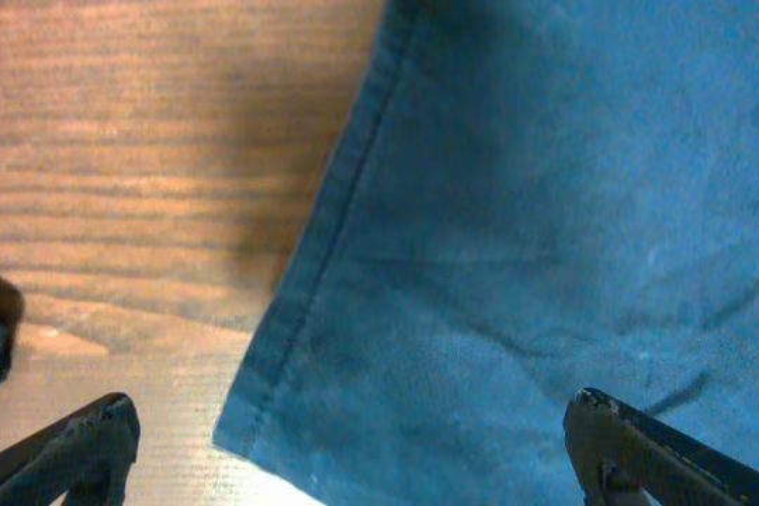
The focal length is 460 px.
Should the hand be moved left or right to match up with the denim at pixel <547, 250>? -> Relative to my fingers, the denim at pixel <547, 250> is on my right.
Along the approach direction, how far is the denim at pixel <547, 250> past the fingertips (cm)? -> Along the gripper's pointing direction, the denim at pixel <547, 250> lies ahead of the fingertips by 9.0 centimeters.
